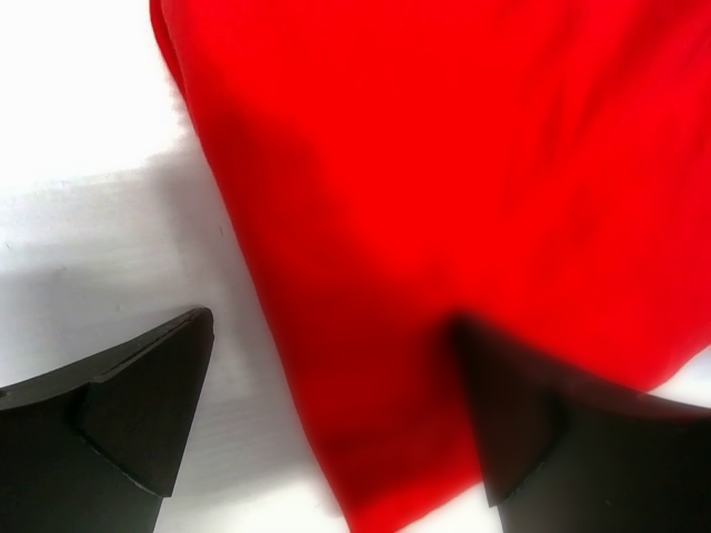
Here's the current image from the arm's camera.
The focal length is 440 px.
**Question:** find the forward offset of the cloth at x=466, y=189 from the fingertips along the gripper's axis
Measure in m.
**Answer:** 0.033

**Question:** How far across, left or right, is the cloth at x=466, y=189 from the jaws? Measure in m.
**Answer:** 0.046 right

